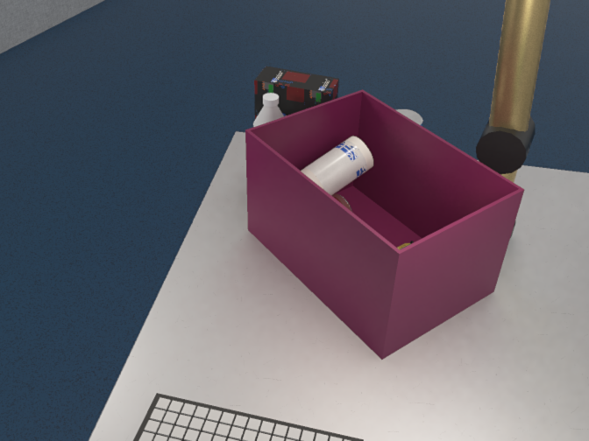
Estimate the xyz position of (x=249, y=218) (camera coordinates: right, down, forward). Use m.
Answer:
(-0.084, -0.004, 1.248)

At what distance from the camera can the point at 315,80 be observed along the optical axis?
1.32 m

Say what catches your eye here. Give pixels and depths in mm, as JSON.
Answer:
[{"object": "bottle", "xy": [340, 165], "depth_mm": 1184}]

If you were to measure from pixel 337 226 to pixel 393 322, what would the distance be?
165 millimetres

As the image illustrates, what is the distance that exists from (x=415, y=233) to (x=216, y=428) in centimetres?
55.1

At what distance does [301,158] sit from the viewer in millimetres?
1247

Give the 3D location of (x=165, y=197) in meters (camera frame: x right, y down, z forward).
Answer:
(-0.494, -0.089, 2.577)

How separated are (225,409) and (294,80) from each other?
66.2 centimetres

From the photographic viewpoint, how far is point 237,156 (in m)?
1.47

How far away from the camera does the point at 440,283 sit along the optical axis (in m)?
1.02

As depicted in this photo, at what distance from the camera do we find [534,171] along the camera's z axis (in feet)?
4.75

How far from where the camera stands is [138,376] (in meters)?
1.00

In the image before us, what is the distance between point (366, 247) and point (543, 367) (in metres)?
0.35

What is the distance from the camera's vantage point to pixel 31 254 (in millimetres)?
2309

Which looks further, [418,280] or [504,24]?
[504,24]

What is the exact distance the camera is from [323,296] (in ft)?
3.67

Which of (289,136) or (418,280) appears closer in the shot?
(418,280)

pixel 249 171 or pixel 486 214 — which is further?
pixel 249 171
